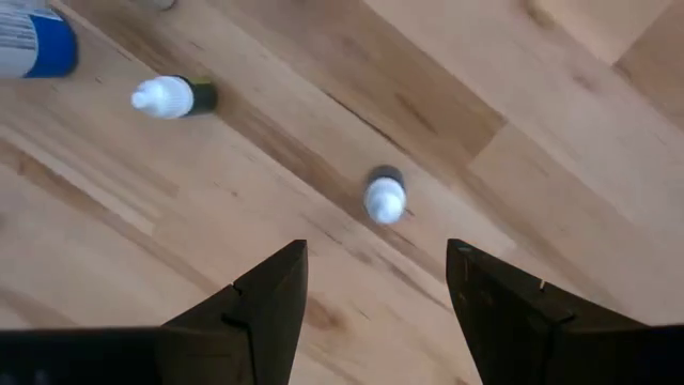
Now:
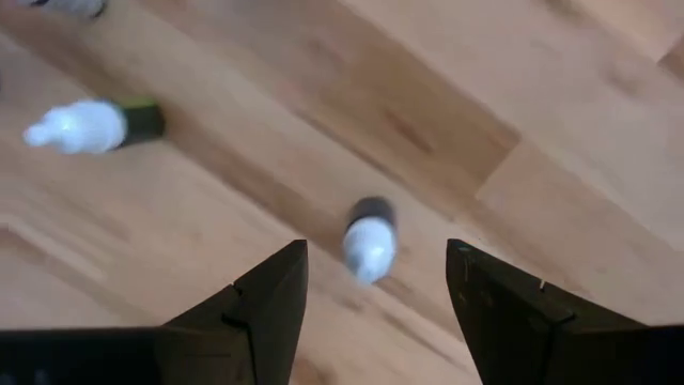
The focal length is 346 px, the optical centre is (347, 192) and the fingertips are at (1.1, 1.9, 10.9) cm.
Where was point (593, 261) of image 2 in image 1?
[558, 222]
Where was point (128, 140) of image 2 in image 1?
[192, 110]
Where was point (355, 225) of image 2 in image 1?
[369, 189]
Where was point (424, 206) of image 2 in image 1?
[427, 175]
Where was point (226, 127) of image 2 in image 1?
[267, 104]
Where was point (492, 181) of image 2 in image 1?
[481, 156]
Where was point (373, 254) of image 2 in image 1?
[383, 214]
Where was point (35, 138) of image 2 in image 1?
[136, 102]
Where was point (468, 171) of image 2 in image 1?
[463, 146]
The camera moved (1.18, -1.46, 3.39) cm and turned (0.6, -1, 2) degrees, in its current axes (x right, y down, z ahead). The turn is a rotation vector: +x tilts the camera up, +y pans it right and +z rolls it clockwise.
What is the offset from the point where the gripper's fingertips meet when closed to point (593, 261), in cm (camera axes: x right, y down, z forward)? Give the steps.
In image 1: (558, 222)
Lens distortion: small
With the camera's turn undone = (558, 222) rotated by (-0.6, 1, -2) degrees = (568, 218)
Shift in y = 218 - 261 = -43 px
Pixels from centre = 218 - 192 = 26 px
Depth = (focal length × move down - pixels from centre × move ahead) / shift = (346 × (-1.46) - 26 × 3.39) / (-43) = (-505.16 - 88.14) / (-43) = -593.3 / (-43) = 13.8 cm
Right of the camera = (x - centre x) × depth / focal length = (593 - 347) × 13.8 / 346 = 9.8 cm
Down from the camera = (y - centre y) × depth / focal length = (261 - 192) × 13.8 / 346 = 2.8 cm
Offset = (right, down, depth) - fingertips = (9.8, 2.8, 13.8) - (1.1, 1.9, 10.9) = (8.7, 0.9, 2.9) cm
Would the fingertips close on that exact spot? no
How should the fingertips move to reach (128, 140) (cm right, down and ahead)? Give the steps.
In image 1: (192, 110)
Lens distortion: small
With the camera's turn undone = (192, 110) rotated by (-0.6, 1, -2) degrees = (197, 120)
Shift in x = 197 - 128 = 69 px
Pixels from centre = 197 - 347 = -150 px
Depth = (focal length × move right - pixels from centre × move ahead) / shift = (346 × 1.18 - (-150) × 3.39) / 69 = (408.28 - (-508.5)) / 69 = 916.78 / 69 = 13.3 cm
Right of the camera = (x - centre x) × depth / focal length = (128 - 347) × 13.3 / 346 = -8.4 cm
Down from the camera = (y - centre y) × depth / focal length = (140 - 192) × 13.3 / 346 = -2.0 cm
Offset = (right, down, depth) - fingertips = (-8.4, -2.0, 13.3) - (1.1, 1.9, 10.9) = (-9.5, -3.9, 2.4) cm
Would the fingertips close on that exact spot? no
